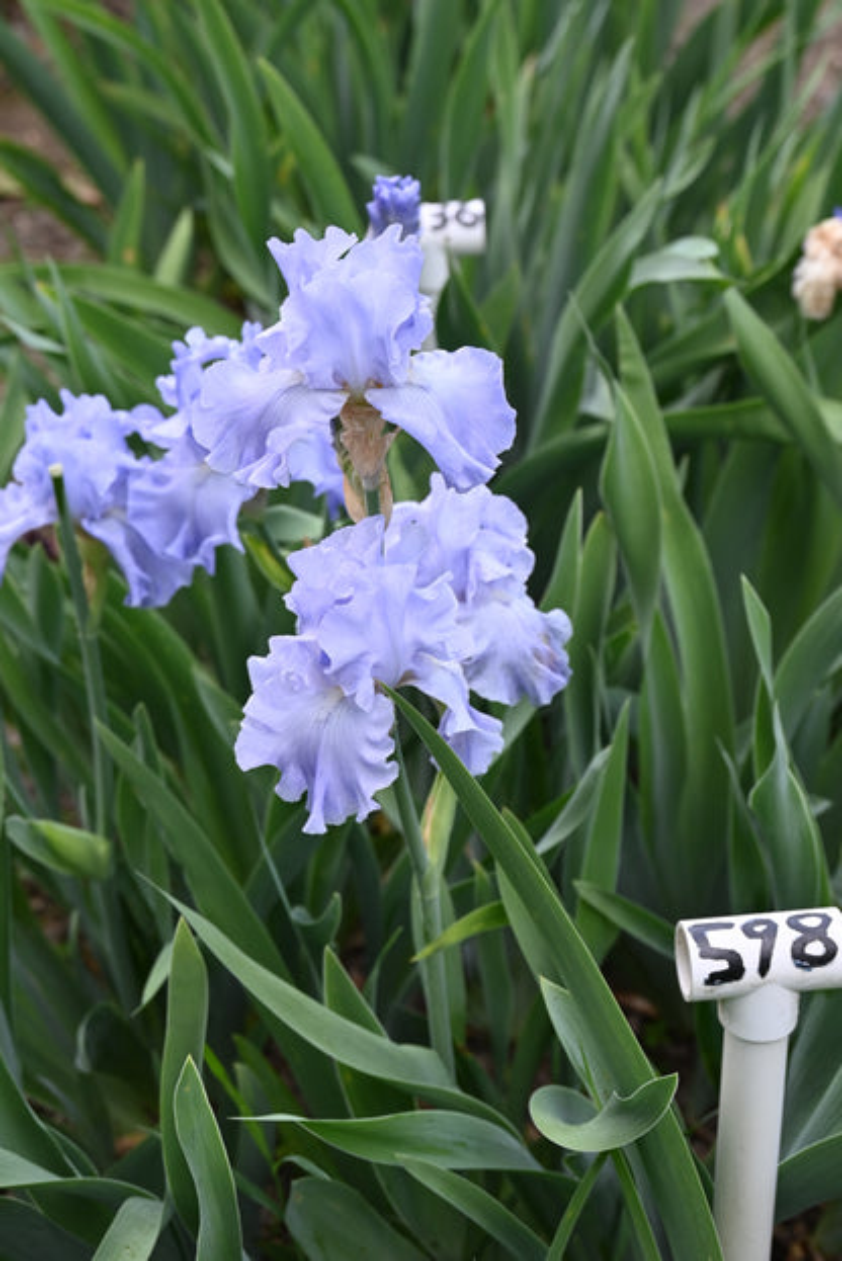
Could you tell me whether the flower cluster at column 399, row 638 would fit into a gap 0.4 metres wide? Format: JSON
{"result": true}
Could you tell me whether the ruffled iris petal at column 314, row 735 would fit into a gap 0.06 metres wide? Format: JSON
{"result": false}
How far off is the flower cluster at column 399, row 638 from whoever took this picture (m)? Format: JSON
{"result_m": 1.19}
